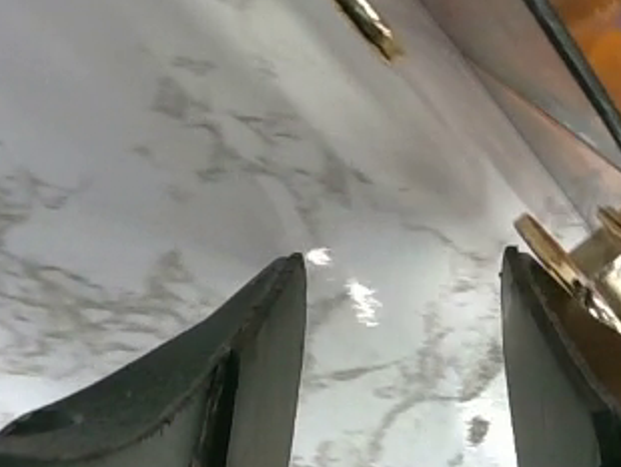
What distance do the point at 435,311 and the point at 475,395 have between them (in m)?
0.026

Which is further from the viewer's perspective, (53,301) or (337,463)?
(337,463)

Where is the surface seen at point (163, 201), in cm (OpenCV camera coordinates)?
(-2.7, -0.6, 14.8)

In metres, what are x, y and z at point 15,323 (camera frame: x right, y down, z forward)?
(-0.054, 0.016, 0.155)

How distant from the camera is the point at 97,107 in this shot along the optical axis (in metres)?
0.139

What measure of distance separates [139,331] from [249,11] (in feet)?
0.216

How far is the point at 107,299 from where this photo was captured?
15.5cm

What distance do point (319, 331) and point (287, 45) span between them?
60mm

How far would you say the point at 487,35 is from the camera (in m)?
0.136

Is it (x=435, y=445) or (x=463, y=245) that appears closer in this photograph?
(x=463, y=245)

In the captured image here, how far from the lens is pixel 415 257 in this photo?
16.2 cm

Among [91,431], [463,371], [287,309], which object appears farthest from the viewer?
[463,371]

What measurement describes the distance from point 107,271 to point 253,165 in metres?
0.034

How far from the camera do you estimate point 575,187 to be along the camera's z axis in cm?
16.1

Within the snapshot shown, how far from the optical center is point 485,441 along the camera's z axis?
0.615 feet

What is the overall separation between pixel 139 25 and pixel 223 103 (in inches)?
0.76

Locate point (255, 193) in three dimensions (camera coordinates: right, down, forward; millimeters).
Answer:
(-10, -8, 150)

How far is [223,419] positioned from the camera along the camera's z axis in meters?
0.087

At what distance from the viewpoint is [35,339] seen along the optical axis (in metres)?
0.157

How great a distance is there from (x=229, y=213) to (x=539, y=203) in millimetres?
64

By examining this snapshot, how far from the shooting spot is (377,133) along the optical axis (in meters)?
0.149

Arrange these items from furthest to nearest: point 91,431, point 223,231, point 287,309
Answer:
1. point 223,231
2. point 287,309
3. point 91,431

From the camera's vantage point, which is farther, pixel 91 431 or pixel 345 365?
pixel 345 365
